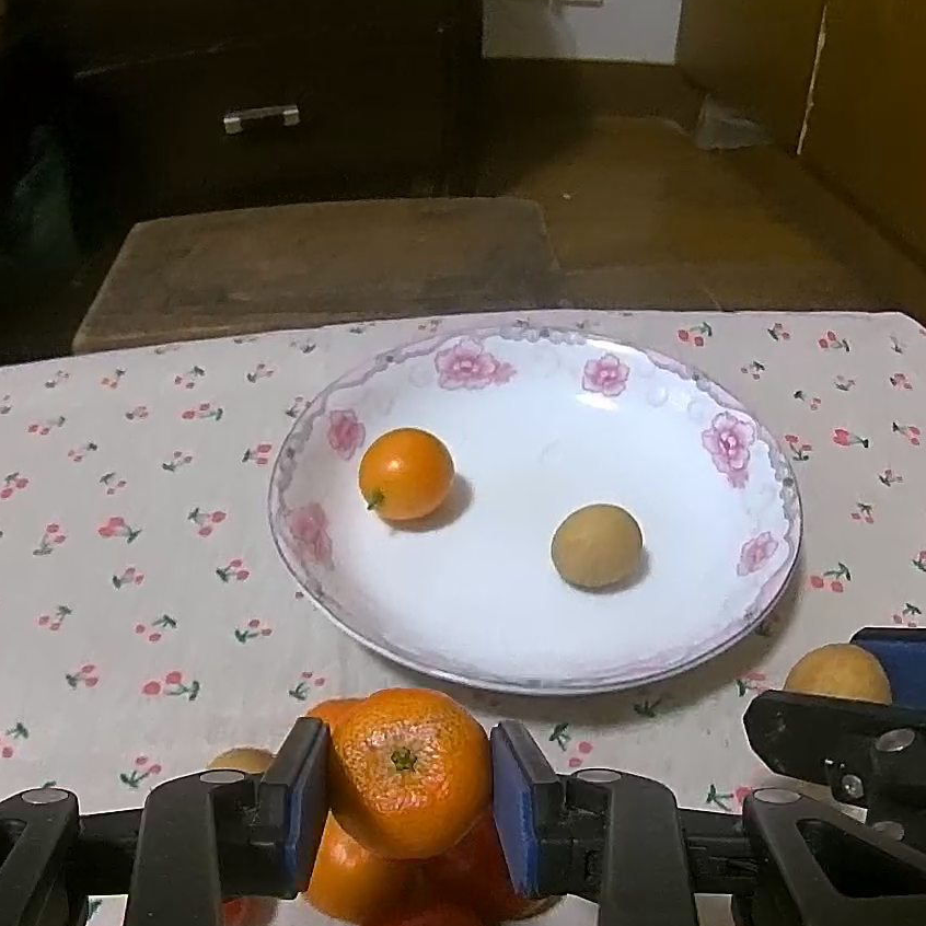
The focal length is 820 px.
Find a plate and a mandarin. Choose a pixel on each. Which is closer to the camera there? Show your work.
Plate: at (770, 567), depth ~ 24.8 cm
Mandarin: at (406, 771), depth ~ 14.4 cm
Depths: 14.4 < 24.8
Answer: mandarin
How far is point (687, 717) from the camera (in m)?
0.246
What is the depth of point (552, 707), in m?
0.250
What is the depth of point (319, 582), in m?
0.256
